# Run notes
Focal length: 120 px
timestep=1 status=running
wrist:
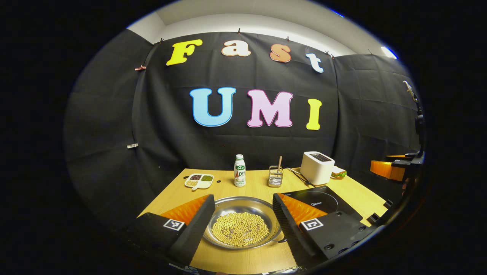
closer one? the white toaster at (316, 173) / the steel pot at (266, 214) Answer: steel pot
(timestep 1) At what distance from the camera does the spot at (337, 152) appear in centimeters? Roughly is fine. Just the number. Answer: 90
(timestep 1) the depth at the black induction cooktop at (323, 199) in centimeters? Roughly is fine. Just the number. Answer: 38
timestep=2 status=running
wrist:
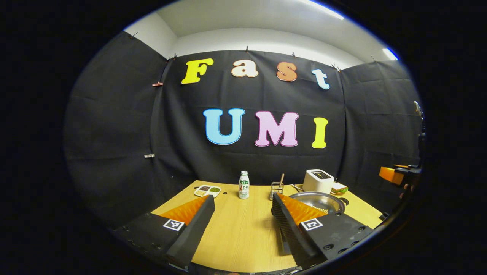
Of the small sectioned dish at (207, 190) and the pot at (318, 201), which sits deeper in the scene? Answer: small sectioned dish
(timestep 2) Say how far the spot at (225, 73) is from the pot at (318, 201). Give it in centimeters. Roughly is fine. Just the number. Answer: 126
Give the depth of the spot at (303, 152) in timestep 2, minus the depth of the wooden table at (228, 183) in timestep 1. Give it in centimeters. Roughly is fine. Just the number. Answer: 25
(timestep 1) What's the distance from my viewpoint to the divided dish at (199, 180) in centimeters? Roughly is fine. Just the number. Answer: 65
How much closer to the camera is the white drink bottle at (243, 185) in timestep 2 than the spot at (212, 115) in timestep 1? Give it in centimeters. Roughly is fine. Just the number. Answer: 17
